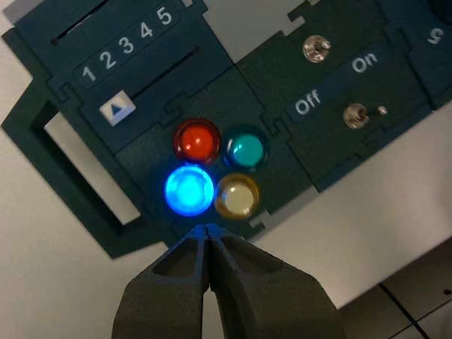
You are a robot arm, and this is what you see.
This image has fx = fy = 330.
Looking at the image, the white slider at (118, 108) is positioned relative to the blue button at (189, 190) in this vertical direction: up.
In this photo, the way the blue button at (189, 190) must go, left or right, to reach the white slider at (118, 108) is left.
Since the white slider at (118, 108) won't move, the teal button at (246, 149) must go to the left in the image to meet it.
